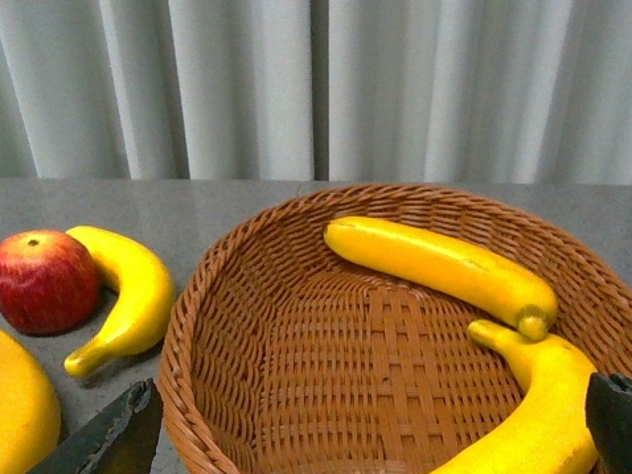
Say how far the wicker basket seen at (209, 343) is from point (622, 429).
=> 23.2 cm
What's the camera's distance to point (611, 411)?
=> 9.1 cm
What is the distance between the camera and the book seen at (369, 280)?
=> No book visible
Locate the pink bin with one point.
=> Not found
